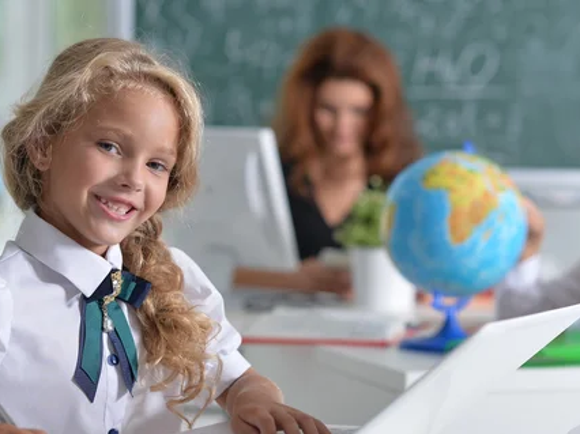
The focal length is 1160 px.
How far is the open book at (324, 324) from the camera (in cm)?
253.3
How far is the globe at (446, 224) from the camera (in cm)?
225.8
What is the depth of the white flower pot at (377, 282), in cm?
302.9
